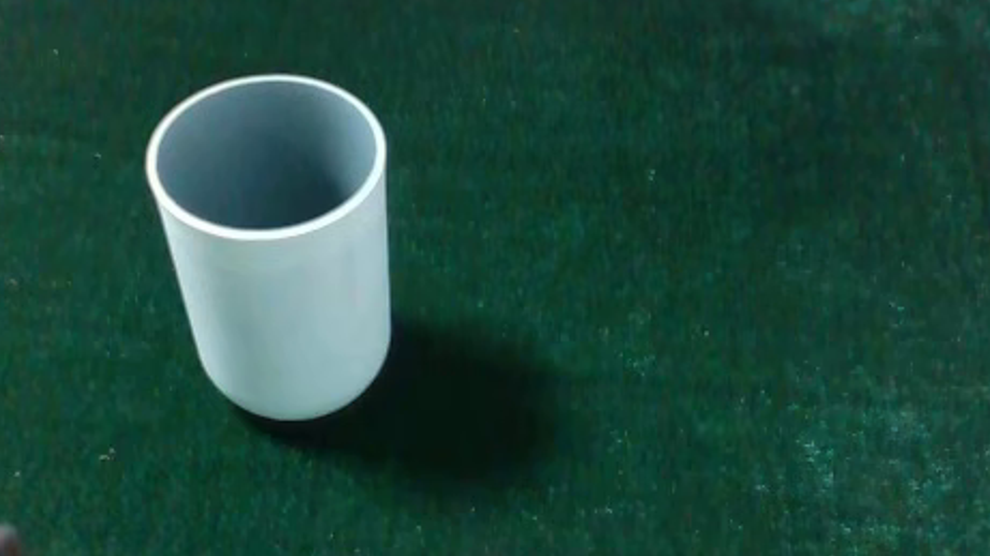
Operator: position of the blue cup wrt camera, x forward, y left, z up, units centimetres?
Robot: (36.9, 6.0, 1.2)
